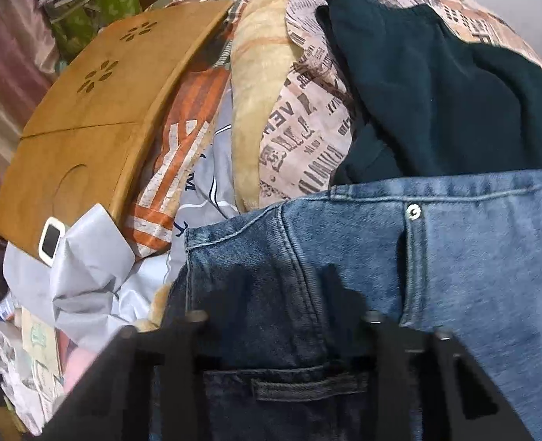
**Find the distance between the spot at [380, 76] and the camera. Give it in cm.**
I'd estimate 16 cm.

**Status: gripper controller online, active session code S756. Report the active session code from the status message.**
The active session code is S756.

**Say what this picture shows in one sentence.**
The picture shows a gripper over a blue denim garment, surrounded by assorted fabrics and a wooden board with a slot in it.

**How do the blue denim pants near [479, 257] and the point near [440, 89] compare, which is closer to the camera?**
It's the blue denim pants.

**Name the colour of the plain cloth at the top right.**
Dark green

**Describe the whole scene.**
A blue denim garment is spread across the foreground, with dark gripper fingers blurred in front of it. Behind it are a dark green cloth and several patterned fabrics. On the left are a wooden board with dark paw-like cutouts and some crumpled white material.

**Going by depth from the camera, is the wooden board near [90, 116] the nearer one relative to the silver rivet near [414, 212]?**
no

